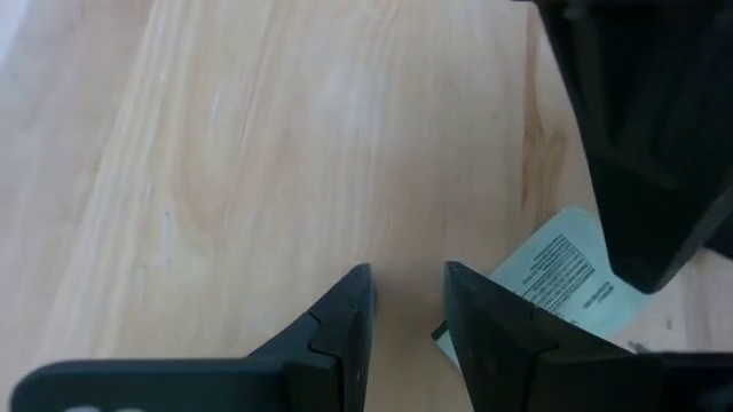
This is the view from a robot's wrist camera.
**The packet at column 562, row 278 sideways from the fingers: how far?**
Right: 4.5 centimetres

